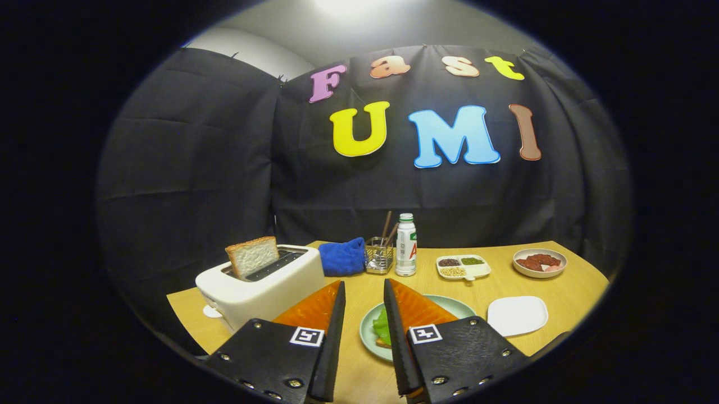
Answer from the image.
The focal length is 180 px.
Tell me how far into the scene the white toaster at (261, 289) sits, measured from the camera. around 16.7cm
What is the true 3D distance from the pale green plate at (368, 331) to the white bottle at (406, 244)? around 28.7cm
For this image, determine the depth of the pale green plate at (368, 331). around 25.0cm
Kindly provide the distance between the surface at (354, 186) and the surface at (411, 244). around 46.4cm
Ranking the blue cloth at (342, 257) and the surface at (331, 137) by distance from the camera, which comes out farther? the surface at (331, 137)
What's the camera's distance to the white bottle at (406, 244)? around 48.2cm
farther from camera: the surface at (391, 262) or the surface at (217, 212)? the surface at (217, 212)
